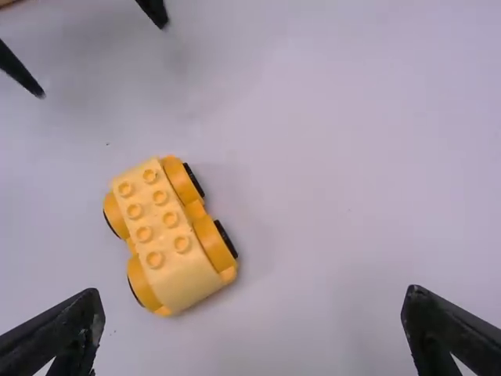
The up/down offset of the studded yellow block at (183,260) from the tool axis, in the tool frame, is 1.2 in down.
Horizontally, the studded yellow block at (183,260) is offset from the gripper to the left.
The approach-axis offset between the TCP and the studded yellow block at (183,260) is 2.3 in.
